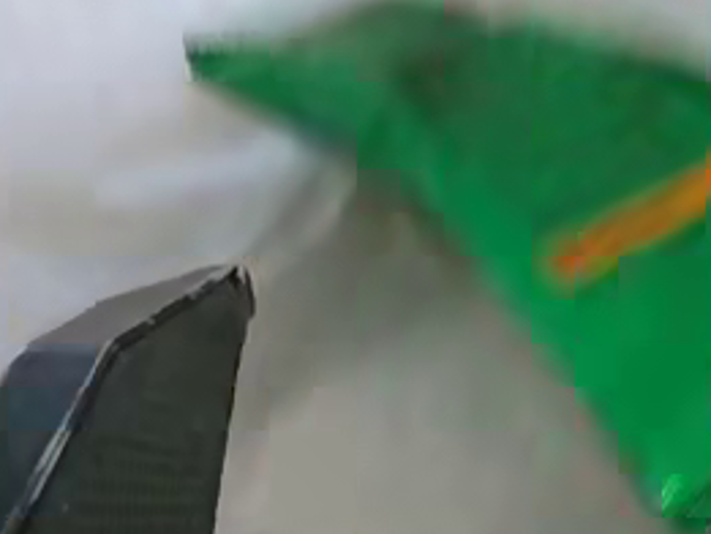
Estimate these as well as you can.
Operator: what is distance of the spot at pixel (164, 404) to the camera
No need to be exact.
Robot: around 8 cm
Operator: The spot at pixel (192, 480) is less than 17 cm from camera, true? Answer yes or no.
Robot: yes
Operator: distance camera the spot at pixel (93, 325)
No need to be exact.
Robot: around 9 cm
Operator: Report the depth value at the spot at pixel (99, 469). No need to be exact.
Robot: around 7 cm
